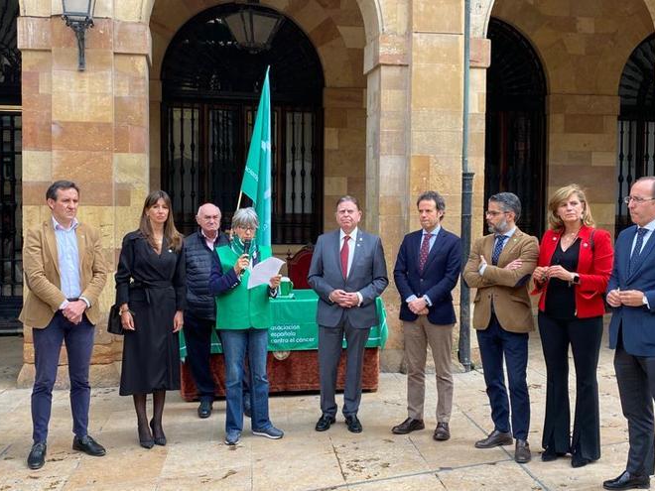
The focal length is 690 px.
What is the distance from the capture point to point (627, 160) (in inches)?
446

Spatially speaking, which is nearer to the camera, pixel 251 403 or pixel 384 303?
pixel 251 403

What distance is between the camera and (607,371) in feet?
24.9

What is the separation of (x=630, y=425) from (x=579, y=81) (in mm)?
7691

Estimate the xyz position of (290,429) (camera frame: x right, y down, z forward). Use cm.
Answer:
(-29, 146, 544)

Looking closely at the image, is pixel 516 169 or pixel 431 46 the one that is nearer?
pixel 431 46

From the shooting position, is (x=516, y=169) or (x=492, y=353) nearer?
(x=492, y=353)

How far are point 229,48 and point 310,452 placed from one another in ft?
22.2

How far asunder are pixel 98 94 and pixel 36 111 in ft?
2.07

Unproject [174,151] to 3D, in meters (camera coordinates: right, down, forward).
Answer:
(-2.22, -1.36, 9.91)

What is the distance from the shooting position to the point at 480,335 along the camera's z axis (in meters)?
5.01

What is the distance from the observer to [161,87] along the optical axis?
9.66 metres

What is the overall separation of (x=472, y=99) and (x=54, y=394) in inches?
204

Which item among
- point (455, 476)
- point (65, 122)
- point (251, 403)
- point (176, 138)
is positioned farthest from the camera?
point (176, 138)

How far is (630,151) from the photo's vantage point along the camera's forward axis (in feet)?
37.2

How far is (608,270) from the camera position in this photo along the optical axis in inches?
175

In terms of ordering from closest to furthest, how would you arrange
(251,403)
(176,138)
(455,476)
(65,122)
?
(455,476) → (251,403) → (65,122) → (176,138)

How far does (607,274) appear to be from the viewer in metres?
4.44

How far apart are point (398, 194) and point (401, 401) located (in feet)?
7.43

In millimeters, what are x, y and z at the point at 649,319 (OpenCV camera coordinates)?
(1820, 421, 3982)

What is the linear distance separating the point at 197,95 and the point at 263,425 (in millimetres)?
5998

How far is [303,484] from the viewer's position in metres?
4.31

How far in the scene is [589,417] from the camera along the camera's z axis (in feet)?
15.1
